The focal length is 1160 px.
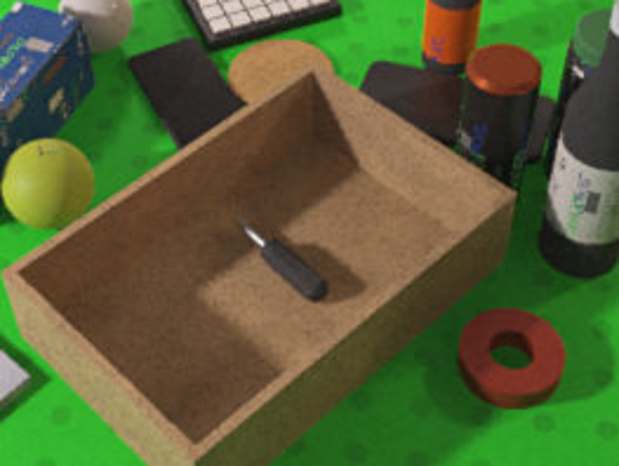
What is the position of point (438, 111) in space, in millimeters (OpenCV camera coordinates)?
(107, -101, 974)

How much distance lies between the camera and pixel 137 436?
75.2 cm

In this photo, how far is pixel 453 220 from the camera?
2.912 ft

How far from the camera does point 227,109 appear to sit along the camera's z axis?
978 mm

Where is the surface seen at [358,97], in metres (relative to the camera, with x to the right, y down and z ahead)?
(0.038, -0.103, 0.889)

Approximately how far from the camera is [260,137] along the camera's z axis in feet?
2.98

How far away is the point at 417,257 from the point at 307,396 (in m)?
0.17

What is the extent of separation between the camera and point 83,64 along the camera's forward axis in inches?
38.49

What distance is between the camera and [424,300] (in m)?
0.81

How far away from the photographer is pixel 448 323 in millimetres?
846

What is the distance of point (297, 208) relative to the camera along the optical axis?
2.996ft

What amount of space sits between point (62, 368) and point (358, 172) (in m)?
0.29

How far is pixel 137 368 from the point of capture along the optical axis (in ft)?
2.68

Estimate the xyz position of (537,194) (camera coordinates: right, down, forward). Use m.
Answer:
(0.178, -0.031, 0.926)
